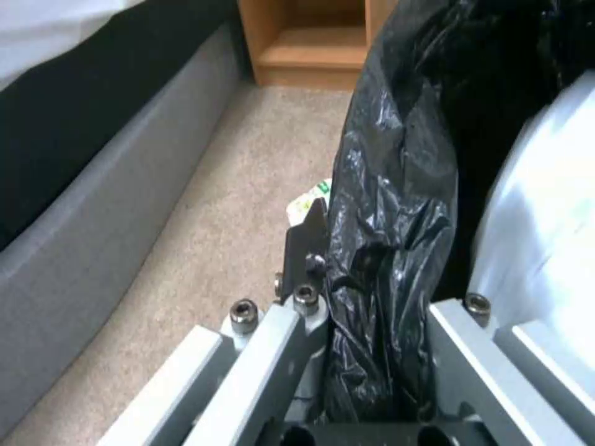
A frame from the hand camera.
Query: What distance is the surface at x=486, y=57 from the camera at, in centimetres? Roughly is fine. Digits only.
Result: 17
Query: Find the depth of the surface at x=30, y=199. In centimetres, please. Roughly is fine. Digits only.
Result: 47
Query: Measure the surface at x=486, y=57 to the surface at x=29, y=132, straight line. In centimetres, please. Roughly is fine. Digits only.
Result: 59
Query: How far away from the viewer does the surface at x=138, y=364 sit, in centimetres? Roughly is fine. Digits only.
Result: 50
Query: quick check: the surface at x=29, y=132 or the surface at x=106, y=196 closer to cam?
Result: surface at x=29, y=132
